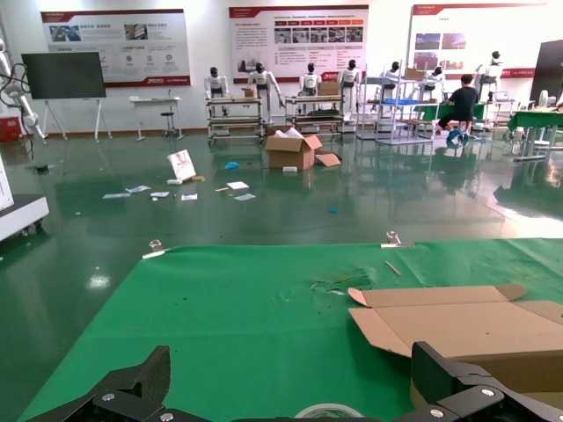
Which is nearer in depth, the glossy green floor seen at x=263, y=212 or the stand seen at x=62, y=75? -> The glossy green floor.
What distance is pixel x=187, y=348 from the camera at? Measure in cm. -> 50.4 cm.
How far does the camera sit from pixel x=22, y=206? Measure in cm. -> 236.9 cm.
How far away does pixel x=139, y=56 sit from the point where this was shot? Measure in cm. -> 549.3 cm.
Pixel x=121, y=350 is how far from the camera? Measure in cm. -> 50.3 cm.
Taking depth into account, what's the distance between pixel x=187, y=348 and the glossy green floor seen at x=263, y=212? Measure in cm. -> 252.3 cm.
